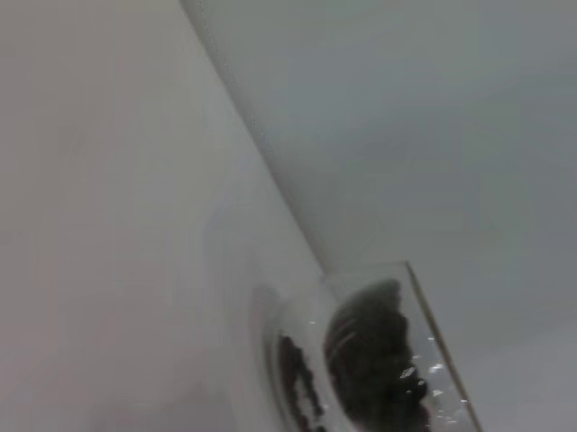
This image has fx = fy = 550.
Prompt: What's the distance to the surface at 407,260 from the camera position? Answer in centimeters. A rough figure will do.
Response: 51 centimeters

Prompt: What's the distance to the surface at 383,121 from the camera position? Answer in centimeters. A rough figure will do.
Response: 44 centimeters

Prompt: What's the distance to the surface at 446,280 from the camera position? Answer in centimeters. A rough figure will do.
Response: 52 centimeters

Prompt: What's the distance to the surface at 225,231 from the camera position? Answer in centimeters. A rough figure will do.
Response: 33 centimeters

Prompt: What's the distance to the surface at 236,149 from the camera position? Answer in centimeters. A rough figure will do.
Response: 40 centimeters

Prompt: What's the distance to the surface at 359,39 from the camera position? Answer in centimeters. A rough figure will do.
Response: 41 centimeters

